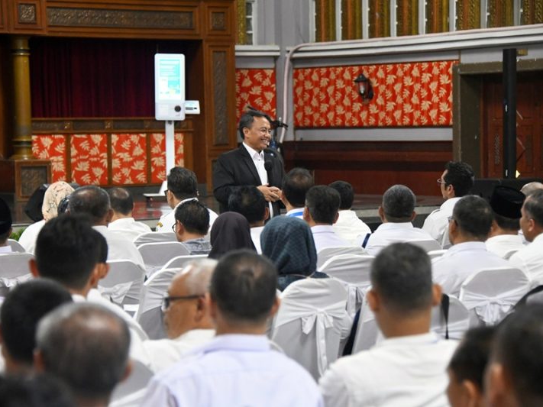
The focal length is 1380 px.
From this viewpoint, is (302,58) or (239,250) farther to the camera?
(302,58)

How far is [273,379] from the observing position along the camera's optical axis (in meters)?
3.10

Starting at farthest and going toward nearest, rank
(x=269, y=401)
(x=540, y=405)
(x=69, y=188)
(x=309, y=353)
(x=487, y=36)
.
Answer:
(x=487, y=36) > (x=69, y=188) > (x=309, y=353) > (x=269, y=401) > (x=540, y=405)

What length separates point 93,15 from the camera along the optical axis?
683 inches

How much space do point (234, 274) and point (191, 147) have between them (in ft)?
50.7

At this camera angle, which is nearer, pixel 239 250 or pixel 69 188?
pixel 239 250

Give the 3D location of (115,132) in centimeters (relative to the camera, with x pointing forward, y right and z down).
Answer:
(1827, -206, -94)

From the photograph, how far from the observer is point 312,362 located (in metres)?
5.88

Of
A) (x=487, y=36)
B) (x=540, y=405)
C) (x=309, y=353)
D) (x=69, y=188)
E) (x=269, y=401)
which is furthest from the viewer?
(x=487, y=36)

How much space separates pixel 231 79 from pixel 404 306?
600 inches

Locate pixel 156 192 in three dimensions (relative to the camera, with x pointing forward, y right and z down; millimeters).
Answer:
(18603, -1546, -144)

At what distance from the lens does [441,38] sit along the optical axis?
18.2 meters

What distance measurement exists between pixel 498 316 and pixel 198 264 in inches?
85.4

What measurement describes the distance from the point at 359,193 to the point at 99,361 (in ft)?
58.0

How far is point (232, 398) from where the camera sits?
3.04 meters

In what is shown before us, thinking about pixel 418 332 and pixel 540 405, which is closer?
pixel 540 405

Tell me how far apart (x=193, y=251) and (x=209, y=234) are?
1.02 ft

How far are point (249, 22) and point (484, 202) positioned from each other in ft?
46.8

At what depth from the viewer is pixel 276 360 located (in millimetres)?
3156

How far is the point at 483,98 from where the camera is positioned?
18490 mm

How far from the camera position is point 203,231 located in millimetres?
7119

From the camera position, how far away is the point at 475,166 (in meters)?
18.5

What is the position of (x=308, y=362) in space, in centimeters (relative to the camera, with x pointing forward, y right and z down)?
(586, 16, 67)
